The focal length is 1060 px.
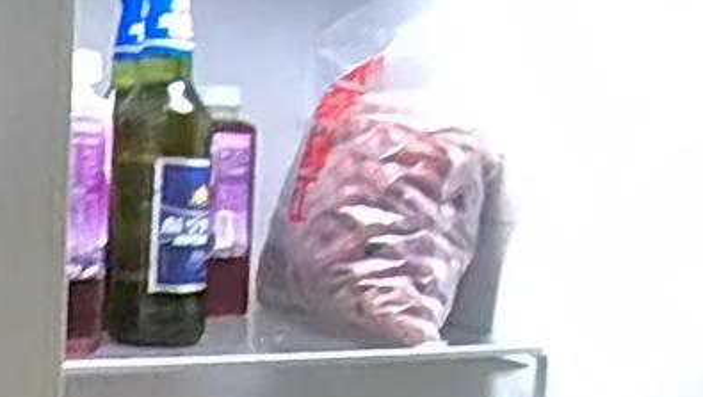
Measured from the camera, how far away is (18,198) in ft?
1.495

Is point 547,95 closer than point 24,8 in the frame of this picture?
No

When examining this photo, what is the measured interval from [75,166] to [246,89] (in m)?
0.366

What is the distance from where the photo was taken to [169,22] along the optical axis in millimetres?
729

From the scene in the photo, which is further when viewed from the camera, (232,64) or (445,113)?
(232,64)

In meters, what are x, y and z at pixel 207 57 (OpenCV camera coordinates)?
(-0.141, -0.137, 1.026)

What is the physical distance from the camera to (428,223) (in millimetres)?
811

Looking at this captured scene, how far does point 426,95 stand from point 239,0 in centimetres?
21.8

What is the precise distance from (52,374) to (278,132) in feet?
1.970

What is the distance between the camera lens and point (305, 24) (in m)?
0.976

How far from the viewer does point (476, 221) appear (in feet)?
2.737

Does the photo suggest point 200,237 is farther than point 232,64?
No

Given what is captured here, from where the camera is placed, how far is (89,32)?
0.977 m

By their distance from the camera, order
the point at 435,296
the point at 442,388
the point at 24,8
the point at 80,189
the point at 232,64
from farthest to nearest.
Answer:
the point at 232,64
the point at 442,388
the point at 435,296
the point at 80,189
the point at 24,8

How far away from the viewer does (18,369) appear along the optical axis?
456mm

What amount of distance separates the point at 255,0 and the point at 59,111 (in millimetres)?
524

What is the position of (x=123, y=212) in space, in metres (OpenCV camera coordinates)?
(-0.159, 0.010, 0.734)

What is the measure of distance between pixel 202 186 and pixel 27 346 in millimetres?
281

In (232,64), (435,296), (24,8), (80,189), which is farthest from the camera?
(232,64)

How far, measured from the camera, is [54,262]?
462 millimetres

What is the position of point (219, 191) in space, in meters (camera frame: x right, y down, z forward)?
(-0.110, -0.006, 0.881)

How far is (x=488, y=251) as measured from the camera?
85.0 centimetres
